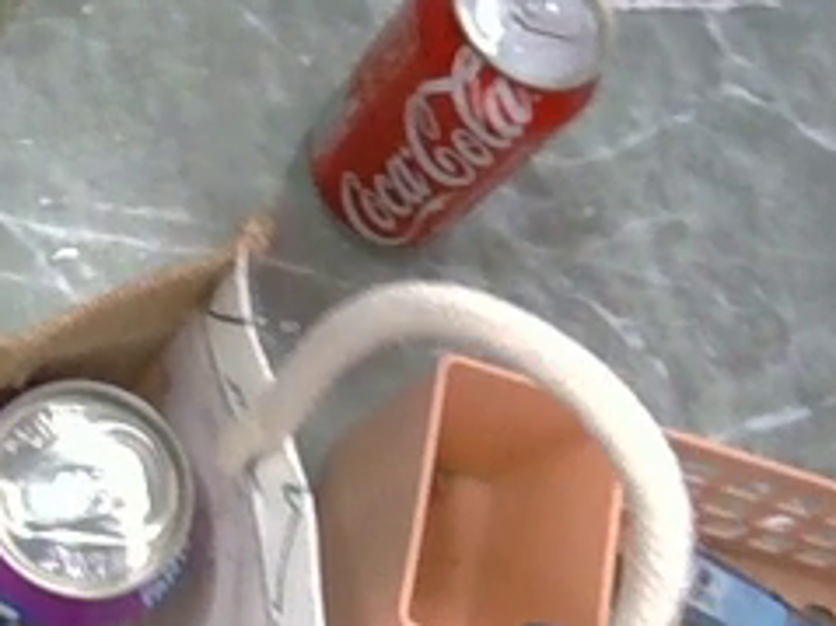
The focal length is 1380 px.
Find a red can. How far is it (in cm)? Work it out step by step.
Location: (473, 78)
Edge pixels: (392, 21), (525, 154)
Span in pixels = sqrt((525 - 392)^2 + (154 - 21)^2) = 188 px
Physical span: about 5.8 cm
Distance = focal length * physical span / span in pixels = 1380 * 5.8 / 188 = 42.6 cm
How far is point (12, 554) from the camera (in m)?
0.33
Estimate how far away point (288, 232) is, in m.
0.50
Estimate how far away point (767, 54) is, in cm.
58.8
